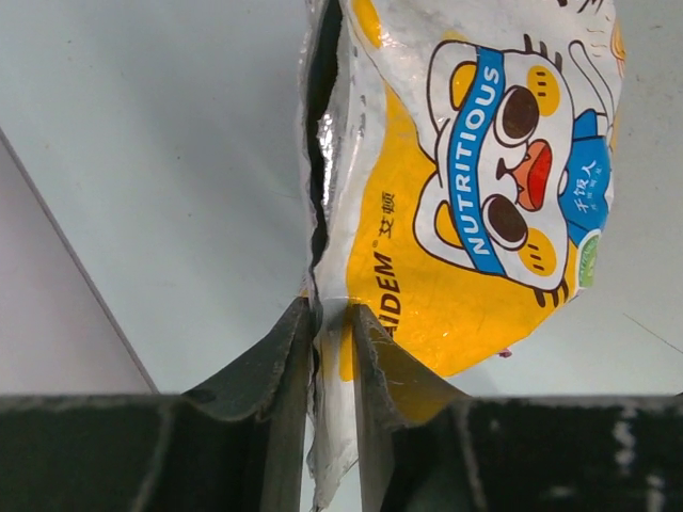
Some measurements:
Operator: Can you tell how far the spot at 628,181 is from the camera?
A) 35.3 centimeters
B) 69.4 centimeters
Robot: A) 35.3 centimeters
Operator: What's the camera's distance to the spot at 649,194?
A) 17.6 centimeters
B) 35.0 centimeters
C) 8.8 centimeters
D) 69.6 centimeters
Robot: B) 35.0 centimeters
Operator: Is it more than 20 centimeters from the camera to the spot at 131,44?
A) No
B) Yes
Robot: B) Yes
